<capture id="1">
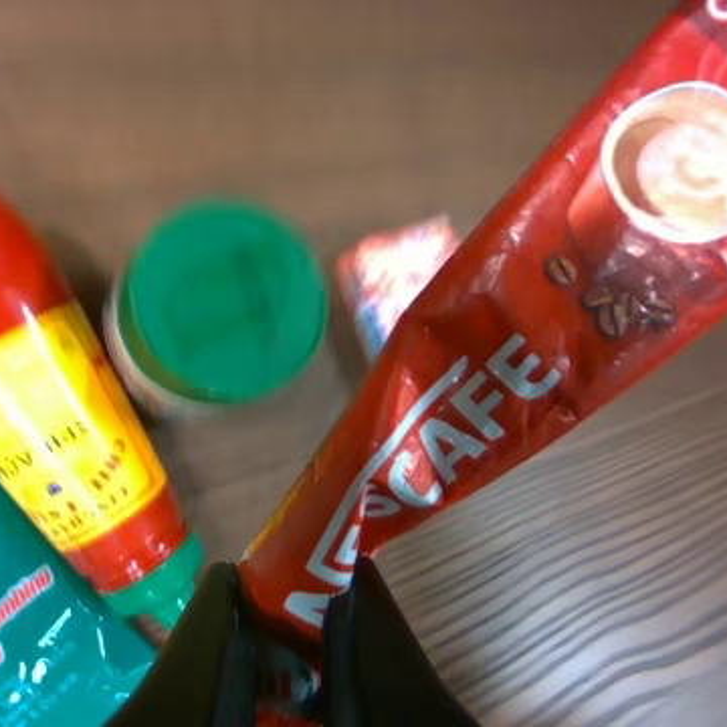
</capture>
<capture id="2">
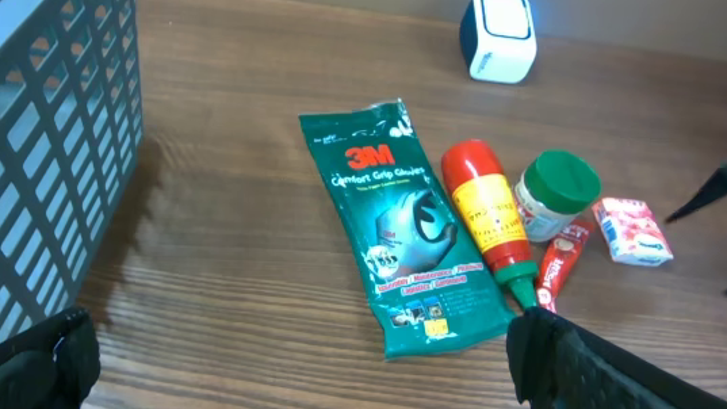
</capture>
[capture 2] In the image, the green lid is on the right.
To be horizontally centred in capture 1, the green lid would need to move right.
